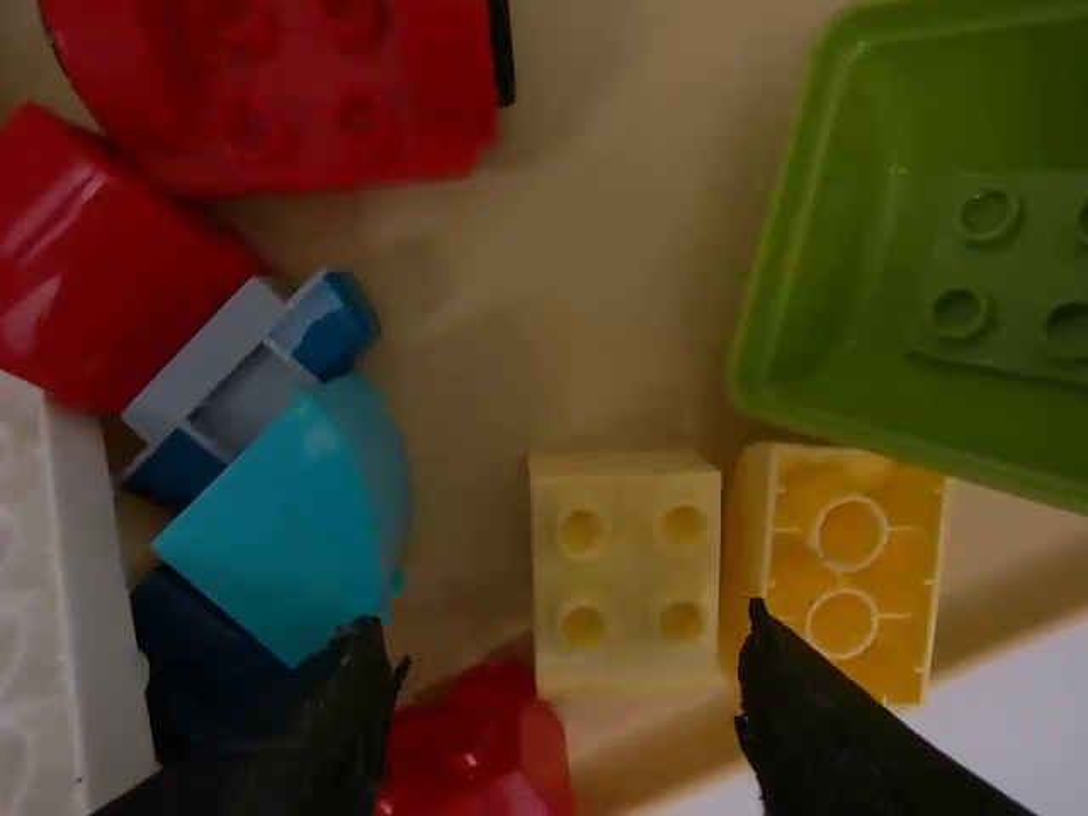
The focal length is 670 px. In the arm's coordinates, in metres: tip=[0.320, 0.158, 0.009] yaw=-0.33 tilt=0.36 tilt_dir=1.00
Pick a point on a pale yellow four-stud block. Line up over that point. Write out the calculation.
Pale yellow four-stud block: pixel (624, 570)
Going straight down, the gripper lands at: (551, 604)
Gap right in the picture ≈ 0.013 m
Gap up in the picture ≈ 0.005 m
Picture right, in the arm's axes = (cos(yaw), sin(yaw)) = (cos(-0.33), sin(-0.33)) = (0.946, -0.324)
Picture up, in the arm's axes = (-sin(yaw), cos(yaw)) = (0.324, 0.946)
Move = gap right × picture right + gap up × picture up = 0.013 × (0.946, -0.324) + 0.005 × (0.324, 0.946) = (0.014, 0.001) m
Goal = tip + move = (0.320, 0.158) + (0.014, 0.001) = (0.334, 0.159) m
Length of the move = √(0.014² + 0.001²) = 0.014 m
Lined up to begin with (within 0.02 m)? 0.014 < 0.02, so yes
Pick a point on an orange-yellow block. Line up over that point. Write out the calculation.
Orange-yellow block: pixel (845, 570)
Going straight down, the gripper lands at: (551, 604)
Gap right in the picture ≈ 0.051 m
Gap up in the picture ≈ 0.005 m
Picture right, in the arm's axes = (cos(yaw), sin(yaw)) = (cos(-0.33), sin(-0.33)) = (0.946, -0.324)
Picture up, in the arm's axes = (-sin(yaw), cos(yaw)) = (0.324, 0.946)
Move = gap right × picture right + gap up × picture up = 0.051 × (0.946, -0.324) + 0.005 × (0.324, 0.946) = (0.050, -0.012) m
Goal = tip + move = (0.320, 0.158) + (0.050, -0.012) = (0.370, 0.146) m
Length of the move = √(0.050² + (-0.012)²) = 0.051 m
Lined up to begin with (within 0.02 m)? 0.051 ≥ 0.02, so no
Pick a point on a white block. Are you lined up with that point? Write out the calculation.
White block: pixel (60, 595)
Going straight down, the gripper lands at: (551, 604)
Gap right in the picture ≈ -0.067 m
Gap up in the picture ≈ 0.012 m
Picture right, in the arm's axes = (cos(yaw), sin(yaw)) = (cos(-0.33), sin(-0.33)) = (0.946, -0.324)
Picture up, in the arm's axes = (-sin(yaw), cos(yaw)) = (0.324, 0.946)
Move = gap right × picture right + gap up × picture up = -0.067 × (0.946, -0.324) + 0.012 × (0.324, 0.946) = (-0.059, 0.033) m
Goal = tip + move = (0.320, 0.158) + (-0.059, 0.033) = (0.261, 0.191) m
Length of the move = √((-0.059)² + 0.033²) = 0.068 m
Lined up (within 0.02 m)? 0.068 ≥ 0.02, so no
